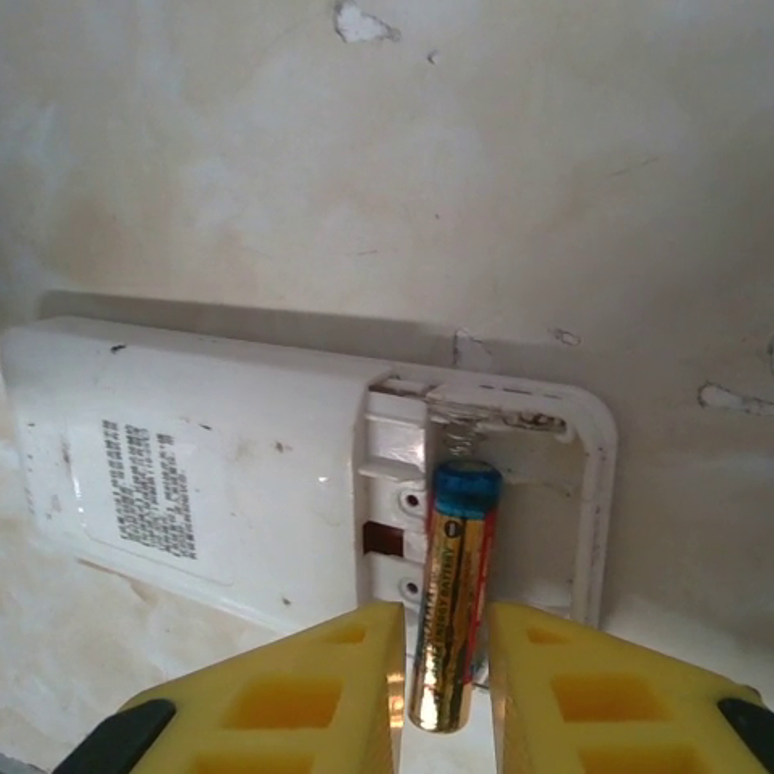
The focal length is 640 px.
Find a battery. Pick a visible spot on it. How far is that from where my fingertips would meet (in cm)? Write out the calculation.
Where the fingertips would meet: at (448, 633), depth ≈ 9.3 cm
Battery: at (466, 484), depth ≈ 9.4 cm
Forward = object depth - fingertip depth = 9.4 - 9.3 = 0.1 cm
Right of the fingertips ≈ 0.3 cm
Down from the fingertips ≈ -2.2 cm
Distance = sqrt(forward^2 + right^2 + down^2) = sqrt(0.1^2 + 0.3^2 + (-2.2)^2) = 2.2 cm
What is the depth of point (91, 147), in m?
0.128
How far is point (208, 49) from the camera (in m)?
0.110
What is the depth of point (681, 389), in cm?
9.1
